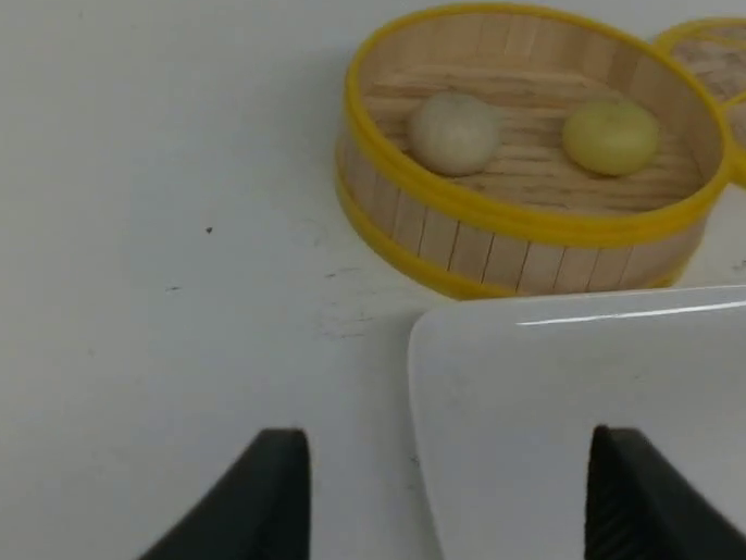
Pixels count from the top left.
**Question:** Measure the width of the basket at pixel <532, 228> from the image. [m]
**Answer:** around 0.224 m

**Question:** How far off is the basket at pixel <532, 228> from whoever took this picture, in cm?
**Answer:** around 48.4 cm

